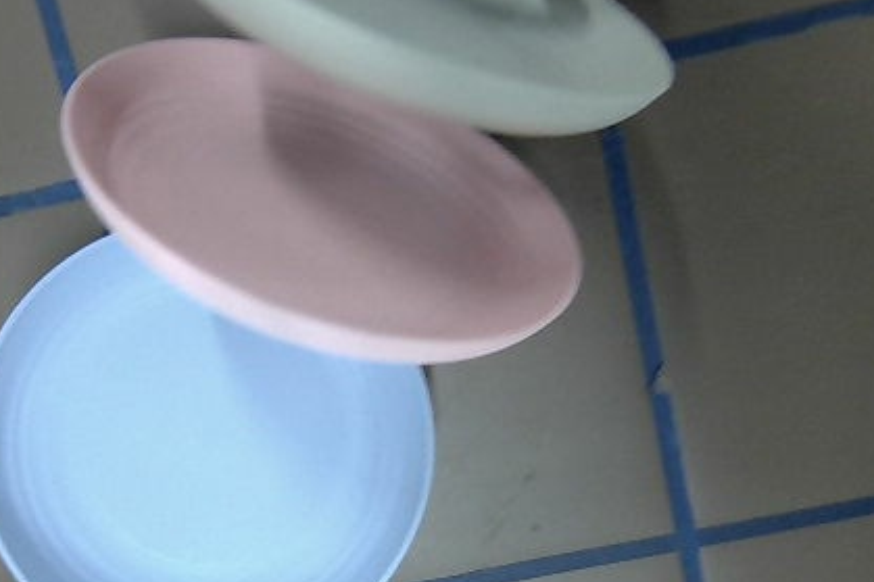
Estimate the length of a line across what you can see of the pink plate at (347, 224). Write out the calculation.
Real size ≈ 18.9 cm
Edge pixels: (64, 109), (562, 308)
Apparent size = √((562 − 64)² + (308 − 109)²) = 536 px
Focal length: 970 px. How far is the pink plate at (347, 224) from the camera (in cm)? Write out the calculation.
Distance = focal length × real size ÷ apparent size = 970 × 18.9 ÷ 536 = 34.2 cm
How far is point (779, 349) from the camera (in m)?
0.472
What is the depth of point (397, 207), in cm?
38.9
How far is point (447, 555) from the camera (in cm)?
49.7
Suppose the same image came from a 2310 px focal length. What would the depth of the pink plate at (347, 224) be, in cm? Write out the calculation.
Distance = focal length × real size ÷ apparent size = 2310 × 18.9 ÷ 536 = 81.5 cm
